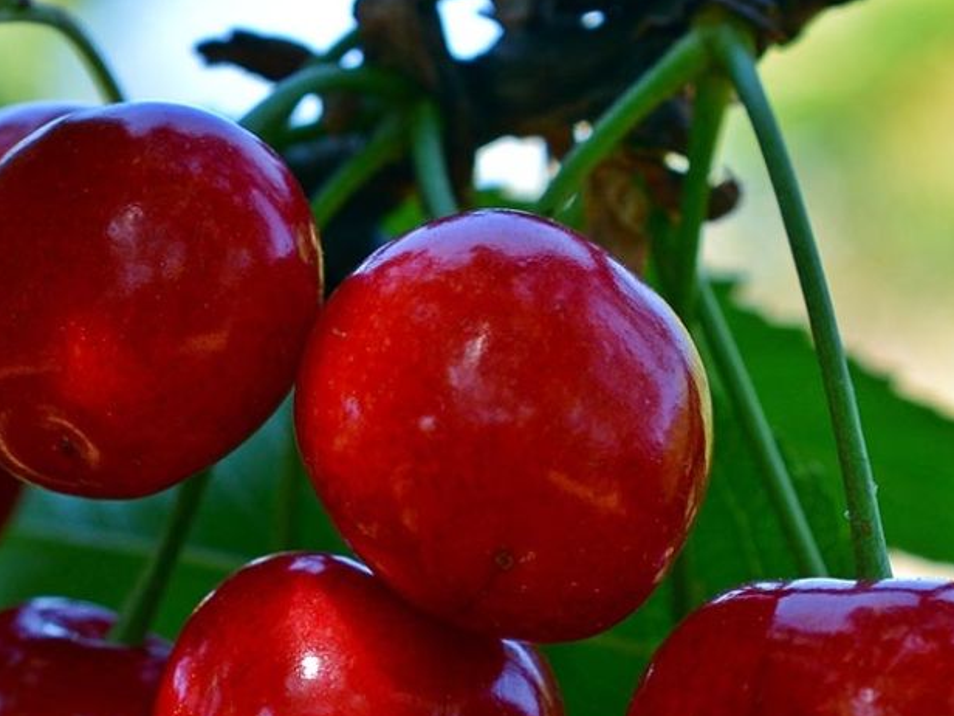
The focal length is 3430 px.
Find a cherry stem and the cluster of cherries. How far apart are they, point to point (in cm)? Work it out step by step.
Cherry stem: pixel (818, 304), depth ≈ 18.5 cm
Cluster of cherries: pixel (415, 681), depth ≈ 17.9 cm
Offset across the image ≈ 3.0 cm
Depth offset = 18.5 - 17.9 = 0.6 cm
Straight-line distance = √(offset across the image² + depth offset²) = √(3.0² + 0.6²) = 3.1 cm
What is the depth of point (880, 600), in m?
0.173
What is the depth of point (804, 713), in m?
0.171
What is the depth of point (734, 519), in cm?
22.2
